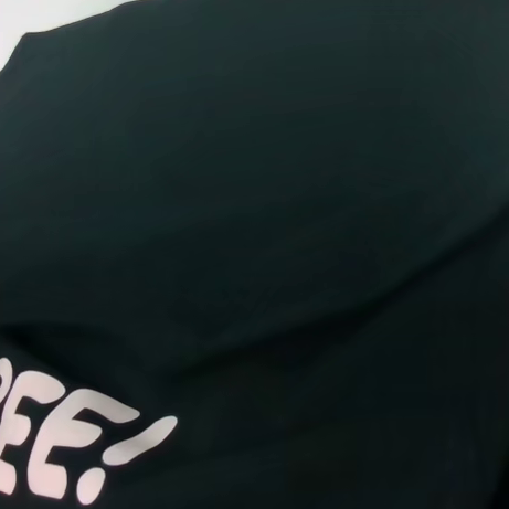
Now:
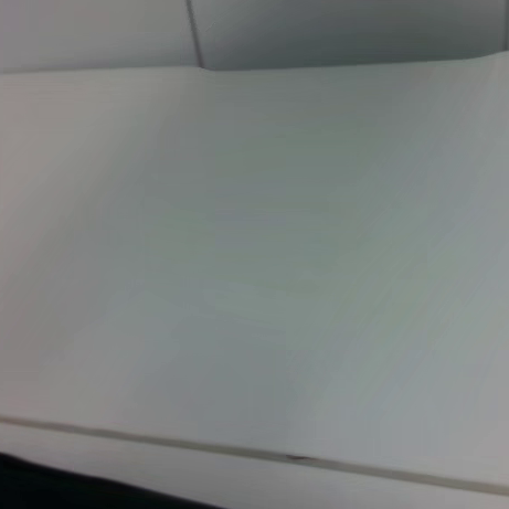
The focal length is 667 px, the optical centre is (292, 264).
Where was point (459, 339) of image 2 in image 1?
out of view
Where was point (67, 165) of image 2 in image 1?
out of view
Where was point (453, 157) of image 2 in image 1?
out of view
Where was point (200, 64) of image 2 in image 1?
out of view
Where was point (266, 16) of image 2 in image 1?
out of view
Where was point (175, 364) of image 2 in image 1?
[282, 65]
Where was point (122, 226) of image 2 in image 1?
out of view
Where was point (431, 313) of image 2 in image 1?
out of view
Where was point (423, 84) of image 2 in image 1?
out of view
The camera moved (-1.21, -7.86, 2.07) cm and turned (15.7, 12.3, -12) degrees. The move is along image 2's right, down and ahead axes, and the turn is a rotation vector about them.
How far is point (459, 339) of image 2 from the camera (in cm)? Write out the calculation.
Same point in image 1: out of view, so can't triangulate
Estimated depth ≈ 39.8 cm
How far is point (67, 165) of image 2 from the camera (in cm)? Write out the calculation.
Same point in image 1: out of view, so can't triangulate
Estimated depth ≈ 68.5 cm
